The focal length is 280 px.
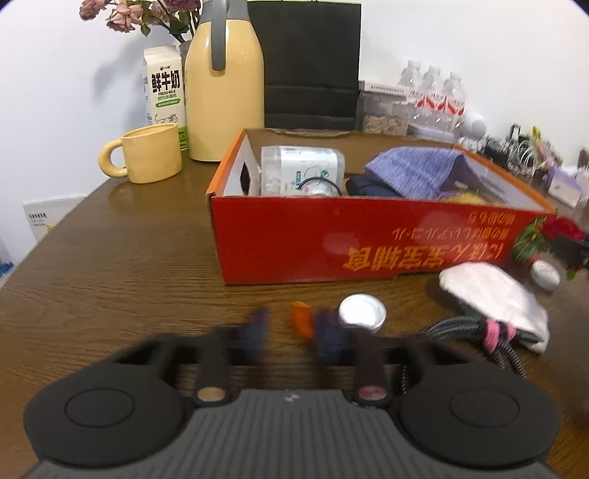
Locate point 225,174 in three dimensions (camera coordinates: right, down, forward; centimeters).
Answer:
(-4.9, -5.2, 19.1)

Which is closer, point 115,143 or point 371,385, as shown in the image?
point 371,385

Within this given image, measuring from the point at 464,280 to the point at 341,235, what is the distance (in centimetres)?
10.1

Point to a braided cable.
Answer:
[475,332]

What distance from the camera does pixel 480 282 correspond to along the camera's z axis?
0.567 ft

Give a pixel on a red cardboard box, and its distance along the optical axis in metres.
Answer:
[368, 240], 0.177 metres

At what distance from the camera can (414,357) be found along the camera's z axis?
75mm

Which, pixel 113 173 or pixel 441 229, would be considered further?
pixel 113 173

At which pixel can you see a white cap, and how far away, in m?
[363,313], 0.165 m

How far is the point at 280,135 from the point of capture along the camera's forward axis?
0.35m

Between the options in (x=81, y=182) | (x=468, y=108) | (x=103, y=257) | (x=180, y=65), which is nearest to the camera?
(x=103, y=257)

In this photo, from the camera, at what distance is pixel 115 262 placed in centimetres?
21.5

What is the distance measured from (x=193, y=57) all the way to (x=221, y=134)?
0.472 ft

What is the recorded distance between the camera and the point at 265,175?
261 mm

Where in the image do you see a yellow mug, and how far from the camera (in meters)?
(147, 158), 0.349 meters

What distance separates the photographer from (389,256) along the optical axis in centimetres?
18.8

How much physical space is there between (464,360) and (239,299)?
0.15 meters

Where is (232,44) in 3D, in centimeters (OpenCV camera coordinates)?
(-9.4, -31.0, 33.2)

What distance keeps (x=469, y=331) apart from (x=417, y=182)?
13.6 cm

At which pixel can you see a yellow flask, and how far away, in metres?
[225,92], 0.371 metres

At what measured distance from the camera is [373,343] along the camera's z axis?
88 mm

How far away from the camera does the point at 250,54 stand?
0.36 m

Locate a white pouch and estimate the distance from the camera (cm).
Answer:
(493, 299), 15.9 cm
